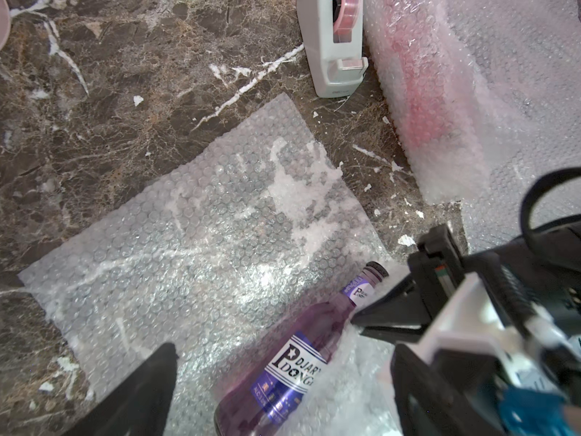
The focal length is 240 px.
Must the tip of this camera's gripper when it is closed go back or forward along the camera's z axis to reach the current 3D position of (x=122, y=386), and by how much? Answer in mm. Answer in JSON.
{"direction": "back", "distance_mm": 27}

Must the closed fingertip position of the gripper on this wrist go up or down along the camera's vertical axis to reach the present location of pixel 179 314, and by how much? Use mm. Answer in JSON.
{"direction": "down", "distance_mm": 40}

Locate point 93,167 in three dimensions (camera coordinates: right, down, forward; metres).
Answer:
(-0.189, -0.045, 0.227)

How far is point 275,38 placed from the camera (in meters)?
0.28

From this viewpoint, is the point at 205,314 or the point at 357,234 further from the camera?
the point at 357,234

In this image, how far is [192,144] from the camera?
0.825 feet

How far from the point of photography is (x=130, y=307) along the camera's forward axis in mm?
230

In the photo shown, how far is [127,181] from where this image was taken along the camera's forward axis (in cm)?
23.4

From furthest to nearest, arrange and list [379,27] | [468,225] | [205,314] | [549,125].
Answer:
1. [549,125]
2. [468,225]
3. [379,27]
4. [205,314]

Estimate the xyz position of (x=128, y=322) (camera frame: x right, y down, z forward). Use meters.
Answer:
(-0.155, 0.094, 0.229)

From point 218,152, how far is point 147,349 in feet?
0.65

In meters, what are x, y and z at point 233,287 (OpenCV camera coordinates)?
(-0.061, 0.069, 0.257)

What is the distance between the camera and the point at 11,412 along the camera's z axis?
0.20m

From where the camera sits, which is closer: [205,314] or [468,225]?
[205,314]

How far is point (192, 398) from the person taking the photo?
0.792ft

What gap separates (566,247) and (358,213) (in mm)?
174

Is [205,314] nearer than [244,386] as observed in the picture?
No

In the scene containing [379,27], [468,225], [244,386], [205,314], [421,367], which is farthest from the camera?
[468,225]

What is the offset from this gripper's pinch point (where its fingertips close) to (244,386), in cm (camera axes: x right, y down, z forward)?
(-4.0, 9.5, 13.0)

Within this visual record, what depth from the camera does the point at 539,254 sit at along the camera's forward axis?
0.485 ft

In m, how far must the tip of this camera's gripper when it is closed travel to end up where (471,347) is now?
0.08

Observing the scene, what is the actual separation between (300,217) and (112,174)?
194 millimetres

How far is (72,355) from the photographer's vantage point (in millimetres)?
216

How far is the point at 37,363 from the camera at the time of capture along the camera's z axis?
209 mm

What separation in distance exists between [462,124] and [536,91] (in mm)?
246

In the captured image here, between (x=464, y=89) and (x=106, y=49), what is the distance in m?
0.37

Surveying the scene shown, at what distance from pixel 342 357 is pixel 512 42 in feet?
1.59
